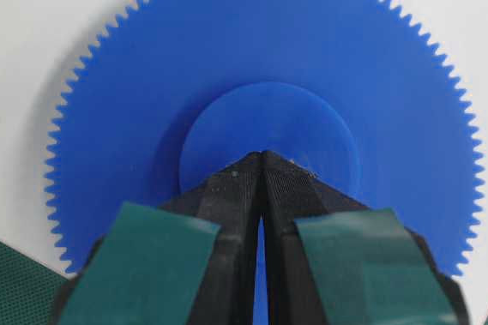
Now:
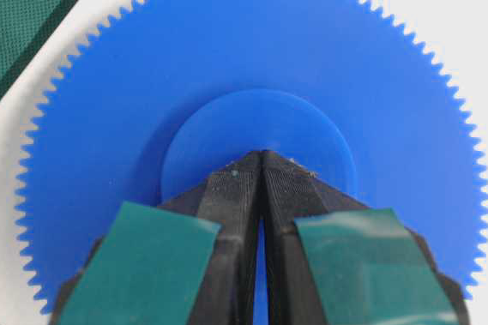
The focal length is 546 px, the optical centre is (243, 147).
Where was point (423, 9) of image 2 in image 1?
out of view
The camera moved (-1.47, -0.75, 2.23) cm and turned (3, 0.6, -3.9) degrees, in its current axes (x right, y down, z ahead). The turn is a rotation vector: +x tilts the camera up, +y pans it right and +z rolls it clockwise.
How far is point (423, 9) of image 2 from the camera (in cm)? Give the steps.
Match in image 1: out of view, so can't triangulate
Depth by eye ≈ 17.4 cm
